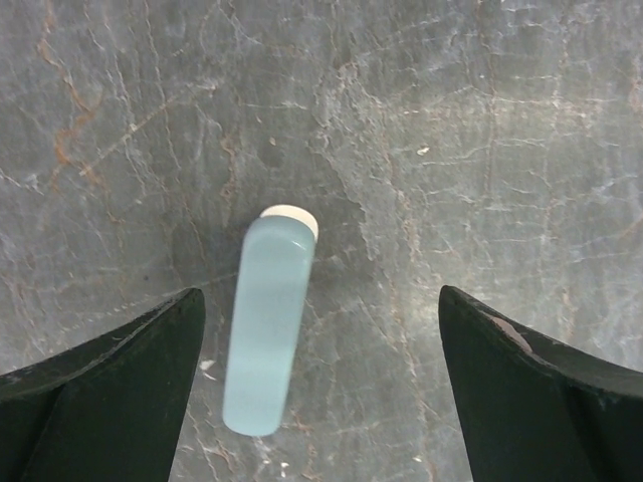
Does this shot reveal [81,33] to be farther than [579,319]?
No

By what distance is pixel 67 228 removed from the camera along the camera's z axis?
220 mm

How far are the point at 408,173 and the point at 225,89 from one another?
9.8 centimetres

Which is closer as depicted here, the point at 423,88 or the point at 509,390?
the point at 509,390

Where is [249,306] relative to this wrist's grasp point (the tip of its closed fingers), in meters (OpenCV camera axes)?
(-0.028, 0.007, 0.025)

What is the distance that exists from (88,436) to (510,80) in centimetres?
22.0

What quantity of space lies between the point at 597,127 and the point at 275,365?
0.633 feet

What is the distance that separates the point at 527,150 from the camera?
0.705 feet

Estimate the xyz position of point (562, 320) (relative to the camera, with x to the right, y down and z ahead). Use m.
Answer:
(0.128, 0.043, 0.228)

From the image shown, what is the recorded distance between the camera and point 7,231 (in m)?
0.220

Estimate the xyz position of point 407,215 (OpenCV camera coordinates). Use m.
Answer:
(0.043, -0.013, 0.220)

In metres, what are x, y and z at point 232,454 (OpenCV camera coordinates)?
(-0.049, 0.118, 0.240)

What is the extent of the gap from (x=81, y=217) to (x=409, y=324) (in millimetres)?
177

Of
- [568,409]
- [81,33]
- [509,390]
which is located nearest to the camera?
[568,409]

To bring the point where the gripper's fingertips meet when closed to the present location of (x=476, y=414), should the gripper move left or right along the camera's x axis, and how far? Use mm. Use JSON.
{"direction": "right", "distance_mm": 41}

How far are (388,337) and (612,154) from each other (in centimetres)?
14.7

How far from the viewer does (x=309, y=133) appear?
0.213 meters

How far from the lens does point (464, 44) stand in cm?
20.7

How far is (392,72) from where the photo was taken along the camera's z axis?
20.9cm

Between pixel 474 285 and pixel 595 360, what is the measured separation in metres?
0.140

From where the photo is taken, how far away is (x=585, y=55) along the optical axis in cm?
20.8

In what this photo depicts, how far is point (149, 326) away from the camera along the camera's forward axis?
0.344 feet

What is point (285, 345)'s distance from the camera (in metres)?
0.180

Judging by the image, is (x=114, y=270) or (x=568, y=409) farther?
(x=114, y=270)

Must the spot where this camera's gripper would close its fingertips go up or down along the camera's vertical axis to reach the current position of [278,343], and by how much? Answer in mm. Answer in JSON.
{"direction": "down", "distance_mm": 23}

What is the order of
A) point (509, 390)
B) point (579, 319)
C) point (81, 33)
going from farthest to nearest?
1. point (579, 319)
2. point (81, 33)
3. point (509, 390)

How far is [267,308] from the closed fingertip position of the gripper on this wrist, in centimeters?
3.3
